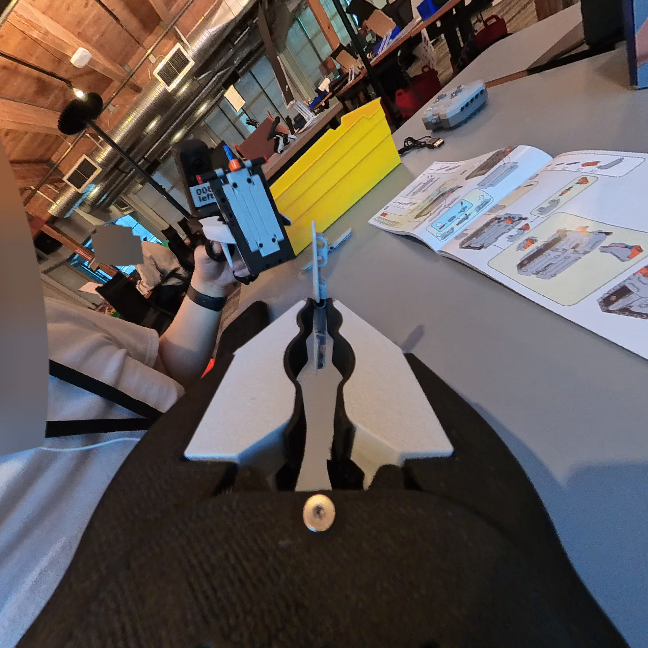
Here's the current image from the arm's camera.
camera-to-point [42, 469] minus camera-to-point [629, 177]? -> around 3.4 cm
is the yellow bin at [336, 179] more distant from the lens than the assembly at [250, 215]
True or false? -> true
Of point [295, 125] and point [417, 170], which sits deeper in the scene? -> point [295, 125]
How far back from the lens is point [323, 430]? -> around 21.4 cm
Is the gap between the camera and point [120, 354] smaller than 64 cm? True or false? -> true
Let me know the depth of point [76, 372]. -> around 27.5 cm
